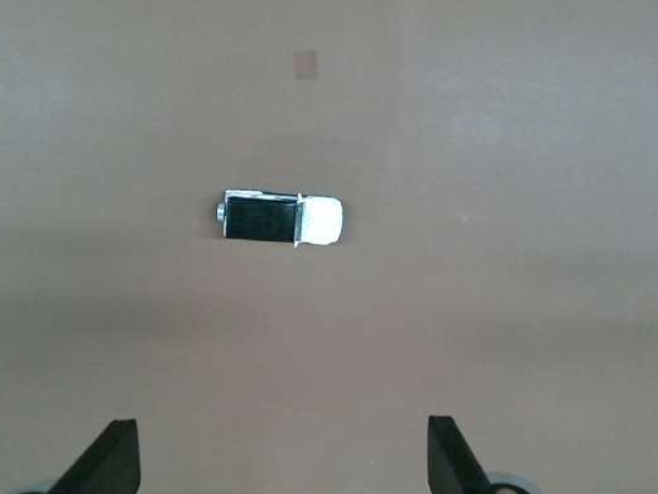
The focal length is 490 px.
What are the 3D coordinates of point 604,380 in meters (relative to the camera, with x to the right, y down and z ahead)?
(0.344, 0.167, 0.618)

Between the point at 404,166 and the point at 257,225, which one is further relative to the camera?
the point at 404,166

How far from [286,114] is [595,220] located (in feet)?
1.244

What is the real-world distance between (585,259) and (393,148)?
0.268 metres

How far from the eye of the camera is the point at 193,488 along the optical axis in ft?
1.967

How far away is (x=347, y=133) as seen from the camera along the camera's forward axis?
1.755 ft

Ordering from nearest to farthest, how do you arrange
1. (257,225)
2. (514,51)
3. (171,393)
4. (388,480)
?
1. (257,225)
2. (514,51)
3. (171,393)
4. (388,480)

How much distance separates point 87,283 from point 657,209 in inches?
26.17

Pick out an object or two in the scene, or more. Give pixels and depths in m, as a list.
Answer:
- white jeep toy (284, 217): 0.499 m

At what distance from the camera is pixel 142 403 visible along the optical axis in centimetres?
57.3

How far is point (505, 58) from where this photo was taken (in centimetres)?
53.3

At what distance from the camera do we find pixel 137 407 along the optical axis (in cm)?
57.4

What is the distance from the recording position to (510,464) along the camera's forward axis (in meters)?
0.629

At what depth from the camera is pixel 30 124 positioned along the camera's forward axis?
504mm

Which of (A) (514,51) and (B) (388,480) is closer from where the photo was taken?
(A) (514,51)

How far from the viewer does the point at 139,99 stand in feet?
1.670

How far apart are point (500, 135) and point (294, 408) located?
39.7cm

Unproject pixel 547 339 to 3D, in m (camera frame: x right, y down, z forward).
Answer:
(0.266, 0.112, 0.601)
